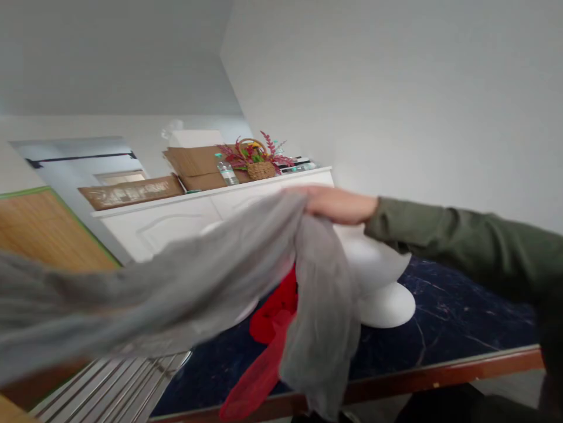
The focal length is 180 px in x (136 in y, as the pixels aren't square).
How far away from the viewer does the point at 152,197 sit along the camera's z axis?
93.2 cm

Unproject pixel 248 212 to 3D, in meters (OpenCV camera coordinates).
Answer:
(-0.030, 0.002, 0.187)

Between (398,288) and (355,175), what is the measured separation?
43.86 inches

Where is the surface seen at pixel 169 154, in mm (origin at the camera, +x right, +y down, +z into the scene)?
(-532, -366, 1031)

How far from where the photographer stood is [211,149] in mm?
1061

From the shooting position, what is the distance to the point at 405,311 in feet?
1.100

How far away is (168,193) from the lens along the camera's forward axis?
0.946 meters

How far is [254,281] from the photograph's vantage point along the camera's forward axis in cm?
15.2

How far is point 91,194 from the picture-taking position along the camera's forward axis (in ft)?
2.929

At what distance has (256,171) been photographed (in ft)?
3.408

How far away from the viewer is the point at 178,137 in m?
1.049

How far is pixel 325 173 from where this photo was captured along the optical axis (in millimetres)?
1257

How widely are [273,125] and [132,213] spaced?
1437mm

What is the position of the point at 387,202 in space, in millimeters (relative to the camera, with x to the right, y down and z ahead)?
(110, -13, 176)
